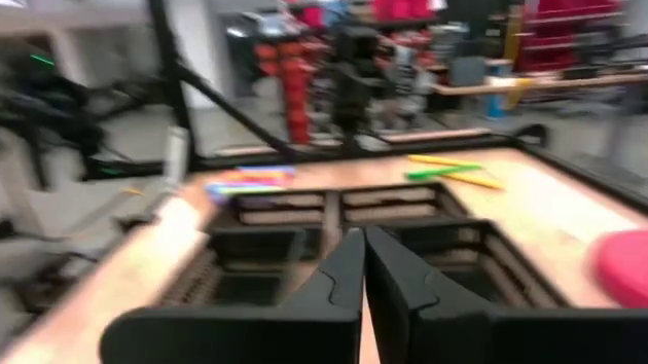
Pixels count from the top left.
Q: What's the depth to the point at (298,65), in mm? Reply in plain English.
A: The depth of the point at (298,65) is 2257 millimeters.
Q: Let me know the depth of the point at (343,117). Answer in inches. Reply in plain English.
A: The camera is separated from the point at (343,117) by 28.3 inches.
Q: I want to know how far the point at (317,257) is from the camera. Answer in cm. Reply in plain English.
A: Measured from the camera, the point at (317,257) is 40.3 centimeters away.
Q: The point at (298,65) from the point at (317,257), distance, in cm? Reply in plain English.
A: The direct distance between the point at (298,65) and the point at (317,257) works out to 205.8 centimeters.
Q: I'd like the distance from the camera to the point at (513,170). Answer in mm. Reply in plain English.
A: Measured from the camera, the point at (513,170) is 609 millimeters away.
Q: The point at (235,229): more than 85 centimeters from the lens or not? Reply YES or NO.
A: NO
